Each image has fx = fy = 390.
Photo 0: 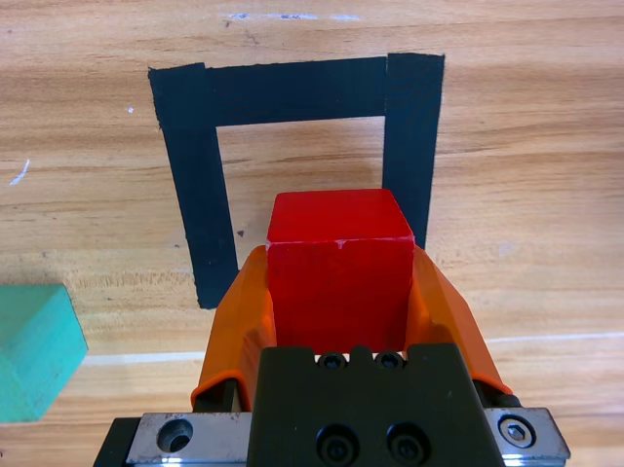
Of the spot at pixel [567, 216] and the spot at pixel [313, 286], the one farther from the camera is the spot at pixel [567, 216].
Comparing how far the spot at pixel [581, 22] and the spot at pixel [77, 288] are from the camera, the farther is the spot at pixel [77, 288].
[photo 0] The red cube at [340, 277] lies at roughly 0.109 m from the camera.
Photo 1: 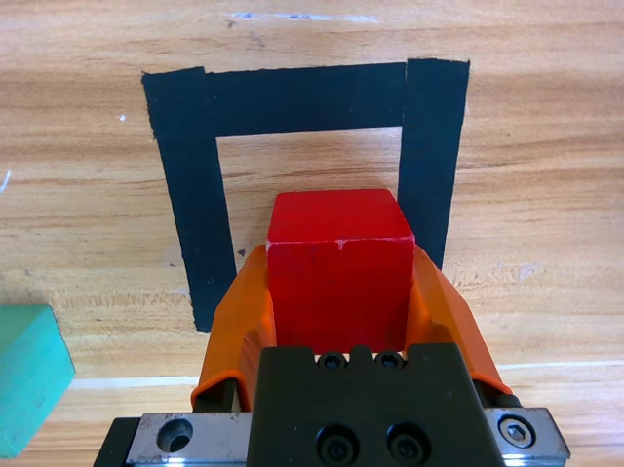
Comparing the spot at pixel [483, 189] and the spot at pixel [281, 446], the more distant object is the spot at pixel [483, 189].
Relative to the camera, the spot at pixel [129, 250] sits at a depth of 0.147 m.
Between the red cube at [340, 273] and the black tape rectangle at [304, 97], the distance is 0.058 m.
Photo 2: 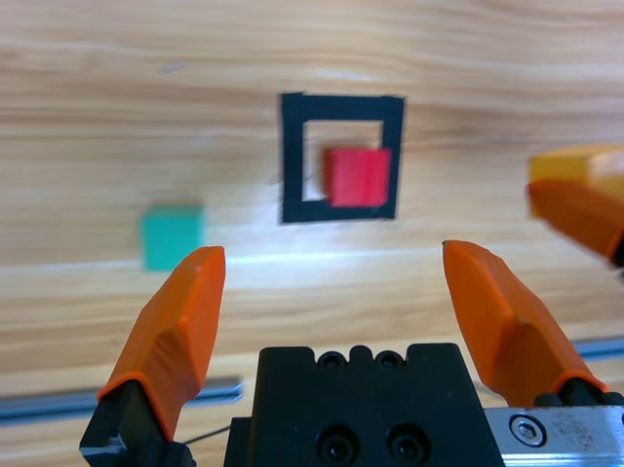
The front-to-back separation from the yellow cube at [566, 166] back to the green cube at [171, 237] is 0.060 m.
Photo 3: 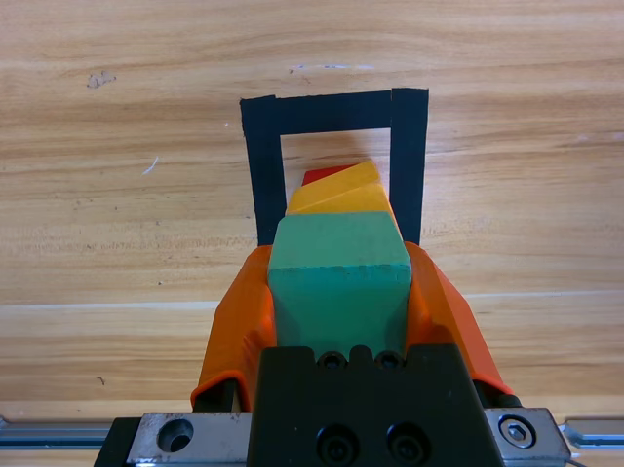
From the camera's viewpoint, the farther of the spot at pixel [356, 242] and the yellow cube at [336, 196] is the yellow cube at [336, 196].
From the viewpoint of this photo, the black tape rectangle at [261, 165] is 0.225 m away.
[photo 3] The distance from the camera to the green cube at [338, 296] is 0.110 m.
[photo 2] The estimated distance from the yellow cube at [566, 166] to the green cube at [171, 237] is 0.244 m.
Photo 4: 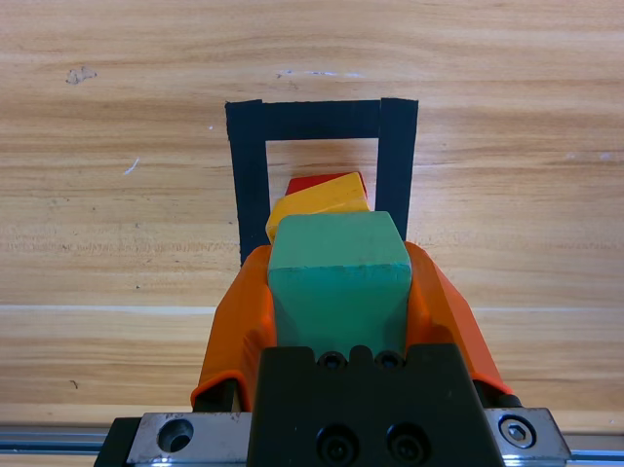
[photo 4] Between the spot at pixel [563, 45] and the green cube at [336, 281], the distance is 0.179 m.
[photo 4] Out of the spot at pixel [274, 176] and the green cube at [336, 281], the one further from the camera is the spot at pixel [274, 176].
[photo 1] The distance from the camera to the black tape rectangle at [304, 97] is 0.123 m.
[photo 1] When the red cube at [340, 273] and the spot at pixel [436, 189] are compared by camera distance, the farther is the spot at pixel [436, 189].
